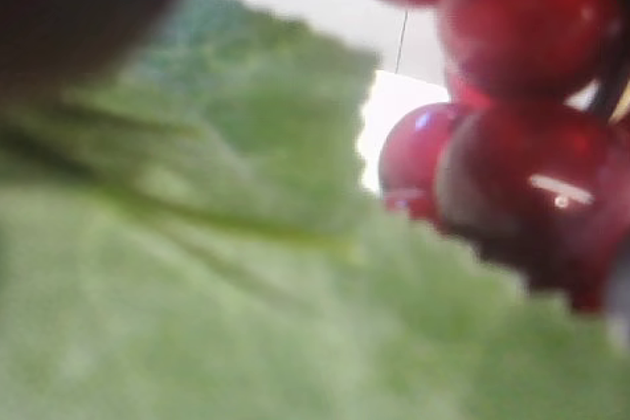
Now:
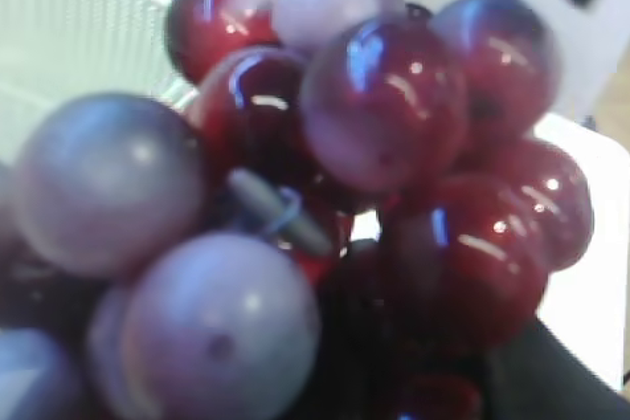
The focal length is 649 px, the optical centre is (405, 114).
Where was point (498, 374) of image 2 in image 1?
on the gripper
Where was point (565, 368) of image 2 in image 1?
on the gripper
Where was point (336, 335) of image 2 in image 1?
on the gripper
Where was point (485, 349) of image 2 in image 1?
on the gripper
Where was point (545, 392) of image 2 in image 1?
on the gripper
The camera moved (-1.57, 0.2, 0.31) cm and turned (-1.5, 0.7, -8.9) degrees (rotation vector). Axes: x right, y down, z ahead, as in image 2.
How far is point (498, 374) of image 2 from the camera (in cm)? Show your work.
Match in image 1: it moves with the camera, so can't triangulate
Estimated depth ~ 7.6 cm
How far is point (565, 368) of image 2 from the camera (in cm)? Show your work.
Match in image 1: it moves with the camera, so can't triangulate
Estimated depth ~ 7.8 cm
